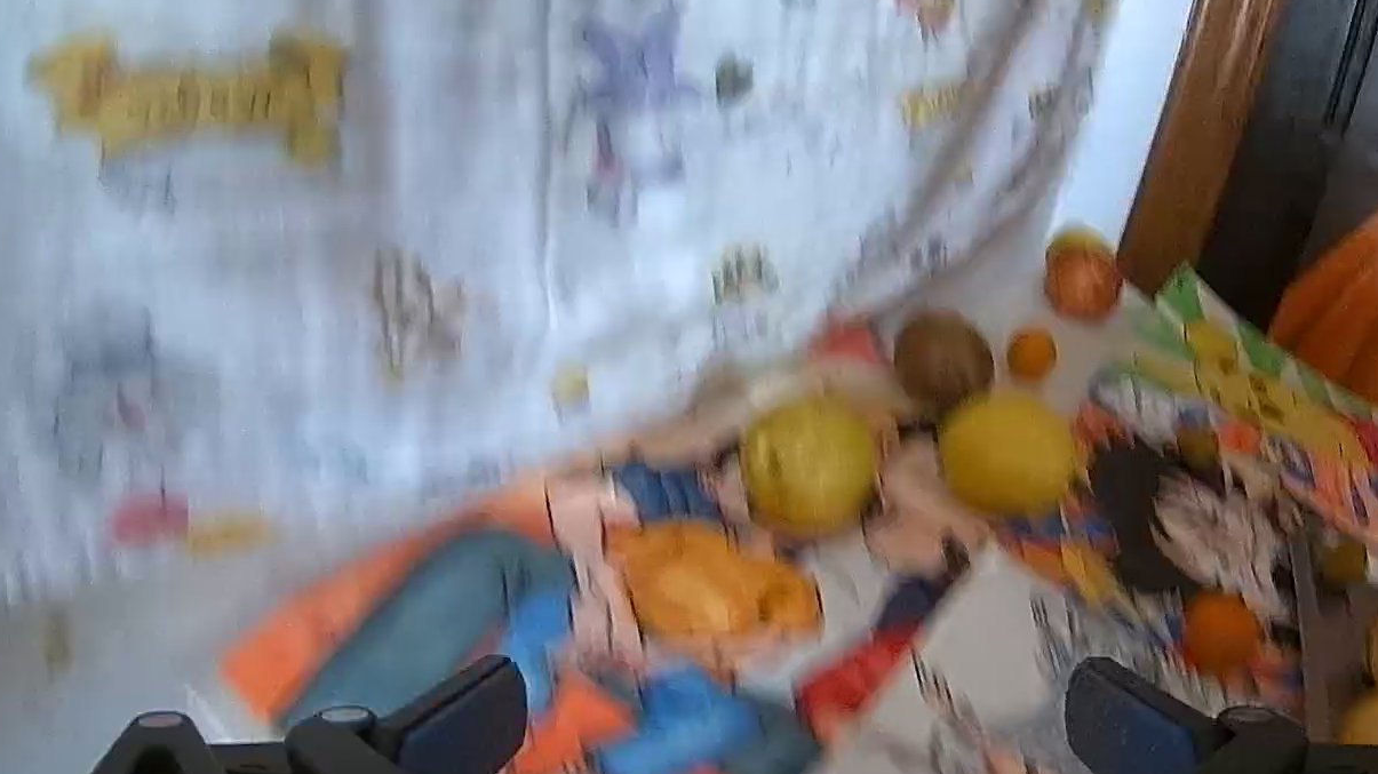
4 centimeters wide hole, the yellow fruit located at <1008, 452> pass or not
no

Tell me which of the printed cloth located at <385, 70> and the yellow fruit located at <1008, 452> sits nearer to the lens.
the printed cloth

